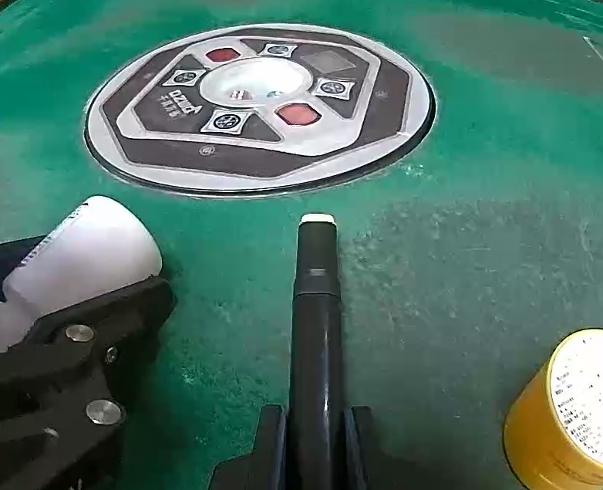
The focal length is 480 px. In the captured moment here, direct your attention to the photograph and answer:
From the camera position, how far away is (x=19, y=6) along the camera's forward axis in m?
0.451

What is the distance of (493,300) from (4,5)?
2.069ft

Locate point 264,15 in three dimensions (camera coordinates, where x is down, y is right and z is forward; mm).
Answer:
(-177, -29, 335)

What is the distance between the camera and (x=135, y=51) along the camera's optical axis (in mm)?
299

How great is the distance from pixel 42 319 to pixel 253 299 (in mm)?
71

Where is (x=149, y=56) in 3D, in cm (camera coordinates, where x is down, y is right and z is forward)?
(-12.8, -10.1, 29.0)

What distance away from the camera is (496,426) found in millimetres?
123

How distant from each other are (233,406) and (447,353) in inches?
2.65

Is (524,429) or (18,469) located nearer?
(18,469)

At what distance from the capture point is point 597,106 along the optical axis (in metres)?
0.262

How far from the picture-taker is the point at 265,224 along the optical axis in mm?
178

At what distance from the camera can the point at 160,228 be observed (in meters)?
0.178

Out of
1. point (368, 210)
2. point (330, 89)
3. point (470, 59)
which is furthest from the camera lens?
point (470, 59)

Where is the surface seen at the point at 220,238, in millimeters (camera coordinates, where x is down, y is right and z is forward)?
(-3, -30, 174)

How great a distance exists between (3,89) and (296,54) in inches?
8.25

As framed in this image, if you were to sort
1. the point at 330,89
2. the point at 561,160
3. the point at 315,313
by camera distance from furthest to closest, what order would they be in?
the point at 330,89 > the point at 561,160 > the point at 315,313

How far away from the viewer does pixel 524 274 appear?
162 millimetres

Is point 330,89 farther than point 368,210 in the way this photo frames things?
Yes

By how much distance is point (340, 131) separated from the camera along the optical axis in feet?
0.721

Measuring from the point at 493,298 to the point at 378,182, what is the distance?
0.226ft

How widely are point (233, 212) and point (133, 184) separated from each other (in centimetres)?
5.1

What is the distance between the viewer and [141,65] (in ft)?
0.924

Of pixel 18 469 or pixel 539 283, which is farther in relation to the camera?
pixel 539 283
